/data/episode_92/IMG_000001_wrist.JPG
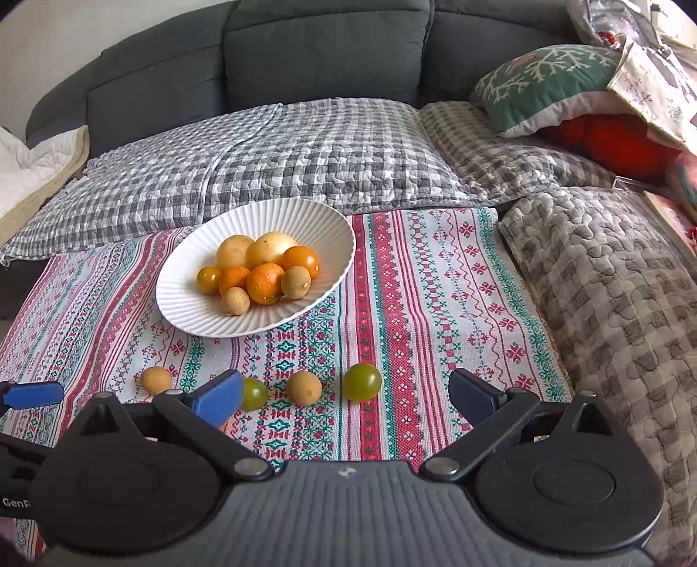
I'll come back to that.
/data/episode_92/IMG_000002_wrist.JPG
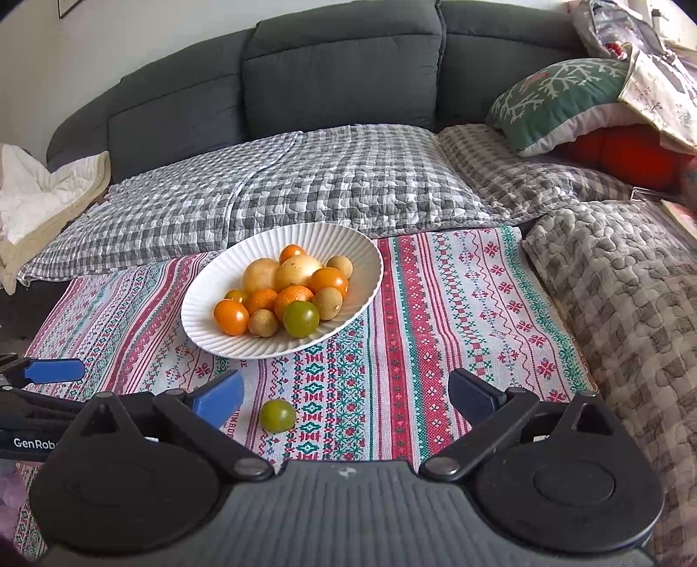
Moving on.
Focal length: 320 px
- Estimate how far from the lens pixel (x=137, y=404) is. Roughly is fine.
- 0.08 m
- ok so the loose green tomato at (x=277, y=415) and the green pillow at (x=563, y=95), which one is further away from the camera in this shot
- the green pillow
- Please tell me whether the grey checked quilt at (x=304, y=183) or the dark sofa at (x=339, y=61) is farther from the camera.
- the dark sofa
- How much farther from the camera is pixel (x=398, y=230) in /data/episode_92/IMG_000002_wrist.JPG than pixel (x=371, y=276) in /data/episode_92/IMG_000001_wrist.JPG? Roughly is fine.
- 0.07 m
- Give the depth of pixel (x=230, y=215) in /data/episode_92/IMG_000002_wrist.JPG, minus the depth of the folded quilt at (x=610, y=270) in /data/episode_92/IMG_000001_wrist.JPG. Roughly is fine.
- 0.23 m
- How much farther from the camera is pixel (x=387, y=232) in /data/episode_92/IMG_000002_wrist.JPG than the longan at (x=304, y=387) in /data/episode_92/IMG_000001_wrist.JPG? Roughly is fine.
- 0.17 m
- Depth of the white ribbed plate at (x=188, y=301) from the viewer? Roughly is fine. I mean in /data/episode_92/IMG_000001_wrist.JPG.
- 0.30 m
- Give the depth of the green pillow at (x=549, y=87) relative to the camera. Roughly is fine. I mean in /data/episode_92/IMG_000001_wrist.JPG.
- 0.33 m
